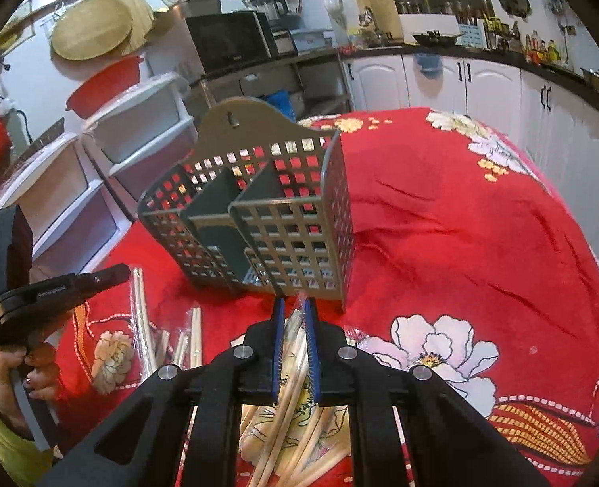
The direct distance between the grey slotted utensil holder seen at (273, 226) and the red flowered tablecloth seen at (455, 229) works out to 176 mm.
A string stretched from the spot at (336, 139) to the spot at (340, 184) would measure 31 mm.
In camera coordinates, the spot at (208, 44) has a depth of 593 mm.
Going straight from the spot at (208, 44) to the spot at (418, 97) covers 1317 mm.
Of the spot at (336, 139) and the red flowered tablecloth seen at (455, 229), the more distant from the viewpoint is the red flowered tablecloth seen at (455, 229).
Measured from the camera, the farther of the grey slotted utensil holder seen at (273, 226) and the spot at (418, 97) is the spot at (418, 97).
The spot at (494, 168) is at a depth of 253 mm.
